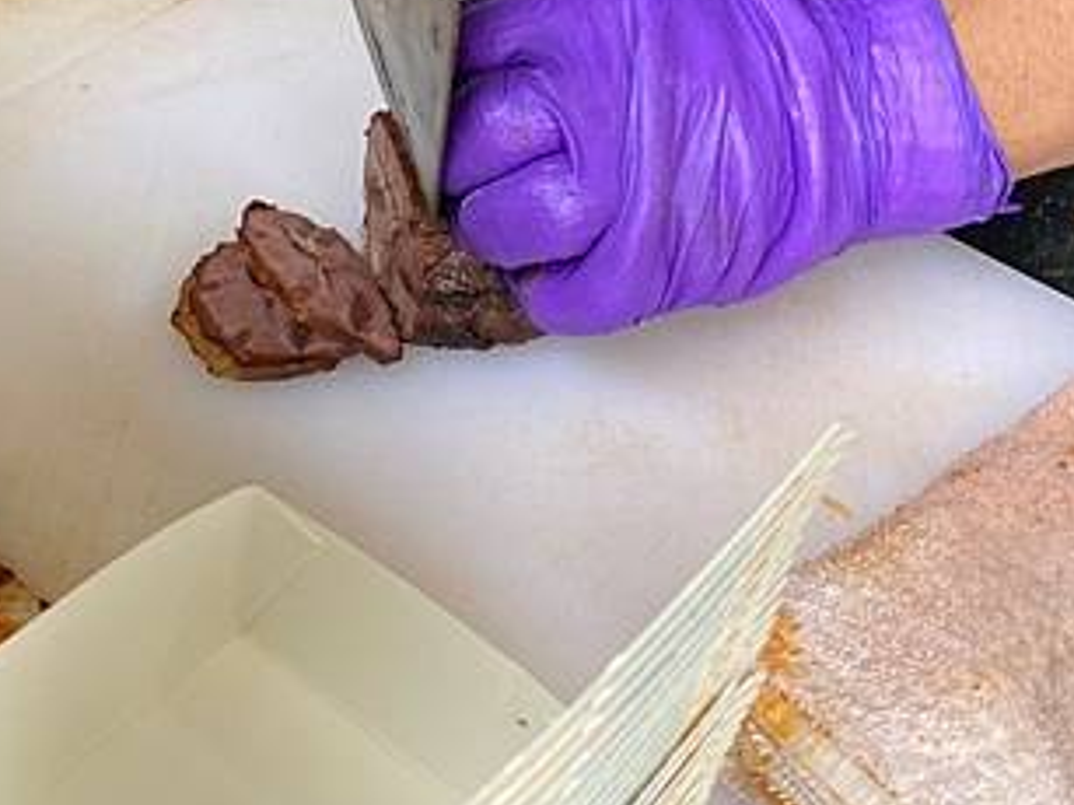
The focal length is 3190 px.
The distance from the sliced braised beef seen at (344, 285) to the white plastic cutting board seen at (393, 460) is 4.7 cm.
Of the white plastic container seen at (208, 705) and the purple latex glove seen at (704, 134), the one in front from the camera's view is the white plastic container.
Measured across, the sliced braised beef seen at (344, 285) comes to 6.1 cm.
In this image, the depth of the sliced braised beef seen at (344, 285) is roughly 82.5 cm.
